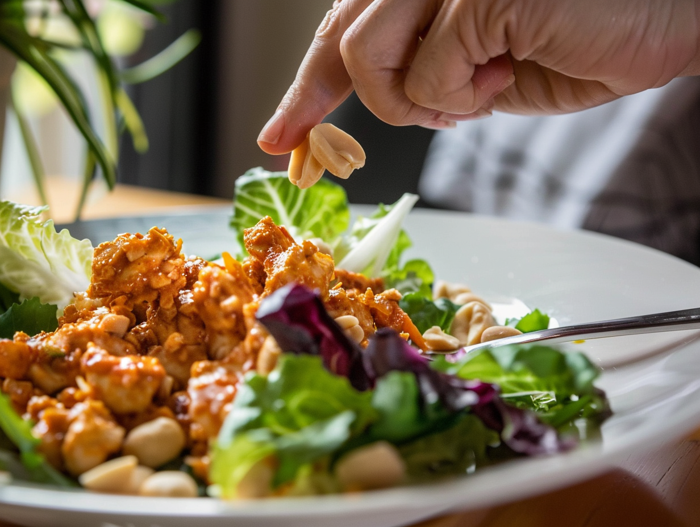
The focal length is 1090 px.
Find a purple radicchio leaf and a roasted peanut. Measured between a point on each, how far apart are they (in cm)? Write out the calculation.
Purple radicchio leaf: at (463, 395), depth ≈ 29.1 cm
Roasted peanut: at (370, 467), depth ≈ 27.1 cm
Gap across the image ≈ 3.0 cm
Depth gap = 29.1 - 27.1 = 2.0 cm
Straight-line distance = sqrt(gap across the image^2 + depth gap^2) = sqrt(3.0^2 + 2.0^2) = 3.6 cm
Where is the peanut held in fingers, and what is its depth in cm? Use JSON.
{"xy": [324, 155], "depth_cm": 38.8}
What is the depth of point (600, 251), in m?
0.513
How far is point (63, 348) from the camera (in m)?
0.346
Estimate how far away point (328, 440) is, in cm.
27.0
